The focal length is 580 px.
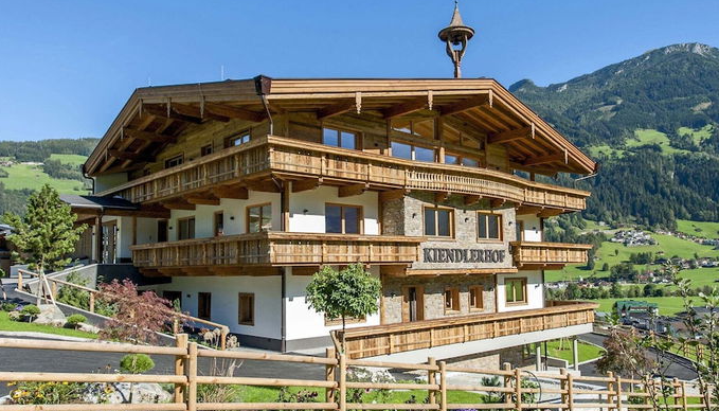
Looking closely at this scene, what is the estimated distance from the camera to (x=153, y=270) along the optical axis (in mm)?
26435

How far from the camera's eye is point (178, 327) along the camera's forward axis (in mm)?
20560

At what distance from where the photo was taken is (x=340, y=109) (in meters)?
21.3

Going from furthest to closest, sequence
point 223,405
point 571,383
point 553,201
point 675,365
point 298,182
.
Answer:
point 675,365, point 553,201, point 298,182, point 571,383, point 223,405

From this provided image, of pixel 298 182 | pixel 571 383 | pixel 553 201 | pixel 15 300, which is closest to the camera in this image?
pixel 571 383

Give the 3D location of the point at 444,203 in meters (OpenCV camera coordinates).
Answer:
(3.51, -0.07, 24.01)

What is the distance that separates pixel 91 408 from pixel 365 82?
51.4 feet

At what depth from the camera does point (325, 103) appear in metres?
21.1

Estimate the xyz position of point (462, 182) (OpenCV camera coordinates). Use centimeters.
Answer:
(421, -93, 2373)

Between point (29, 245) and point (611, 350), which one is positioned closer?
point (29, 245)

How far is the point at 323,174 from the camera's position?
1965 cm

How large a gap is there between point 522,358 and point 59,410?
25.4 metres

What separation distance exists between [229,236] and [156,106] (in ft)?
26.4

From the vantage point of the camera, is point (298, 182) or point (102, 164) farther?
point (102, 164)

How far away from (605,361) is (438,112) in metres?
17.8

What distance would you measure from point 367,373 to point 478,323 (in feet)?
25.5

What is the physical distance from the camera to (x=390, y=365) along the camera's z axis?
11.0 meters

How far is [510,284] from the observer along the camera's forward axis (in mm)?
29484

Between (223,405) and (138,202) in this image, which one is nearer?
(223,405)

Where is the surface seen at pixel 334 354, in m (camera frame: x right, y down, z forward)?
(-0.46, 2.71, 10.63)

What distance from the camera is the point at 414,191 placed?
2292cm

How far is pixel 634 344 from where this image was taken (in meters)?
8.08

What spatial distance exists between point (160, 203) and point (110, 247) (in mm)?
7691
